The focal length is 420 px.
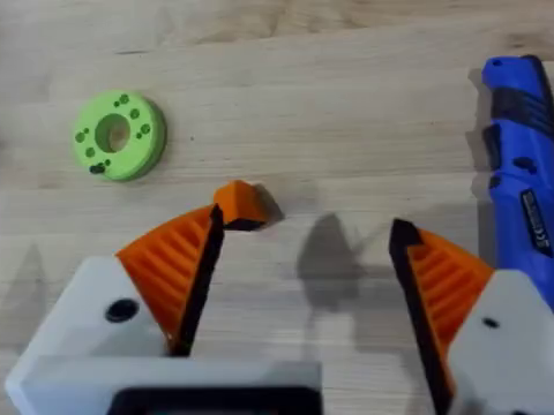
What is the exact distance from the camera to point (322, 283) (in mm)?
367

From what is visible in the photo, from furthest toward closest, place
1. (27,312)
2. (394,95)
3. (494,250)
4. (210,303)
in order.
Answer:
(27,312), (210,303), (394,95), (494,250)

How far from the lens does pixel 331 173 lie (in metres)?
0.373

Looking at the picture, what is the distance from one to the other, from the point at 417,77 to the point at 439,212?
119 mm

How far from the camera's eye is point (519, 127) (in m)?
0.305

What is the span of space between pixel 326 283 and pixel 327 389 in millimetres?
89

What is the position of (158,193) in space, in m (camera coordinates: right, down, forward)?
(-0.113, -0.014, 0.413)

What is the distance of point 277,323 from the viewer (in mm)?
375

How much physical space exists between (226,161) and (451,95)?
20.9 centimetres

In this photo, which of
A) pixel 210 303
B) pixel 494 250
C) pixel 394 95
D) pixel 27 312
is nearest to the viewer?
pixel 494 250

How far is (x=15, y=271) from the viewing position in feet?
1.462

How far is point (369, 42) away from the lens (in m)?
0.373

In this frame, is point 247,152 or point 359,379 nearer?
point 359,379

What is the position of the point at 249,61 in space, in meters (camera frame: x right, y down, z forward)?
(-0.025, -0.139, 0.400)

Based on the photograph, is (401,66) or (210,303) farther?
(210,303)

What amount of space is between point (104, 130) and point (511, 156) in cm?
36.4

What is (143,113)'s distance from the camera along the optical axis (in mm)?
401

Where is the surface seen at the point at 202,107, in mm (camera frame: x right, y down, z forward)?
(-71, -96, 408)

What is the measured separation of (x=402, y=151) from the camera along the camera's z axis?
359 millimetres

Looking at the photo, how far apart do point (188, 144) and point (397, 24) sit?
8.71 inches

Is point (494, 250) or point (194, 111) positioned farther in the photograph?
point (194, 111)

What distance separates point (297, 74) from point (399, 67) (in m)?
0.092

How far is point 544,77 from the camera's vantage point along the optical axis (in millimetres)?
307
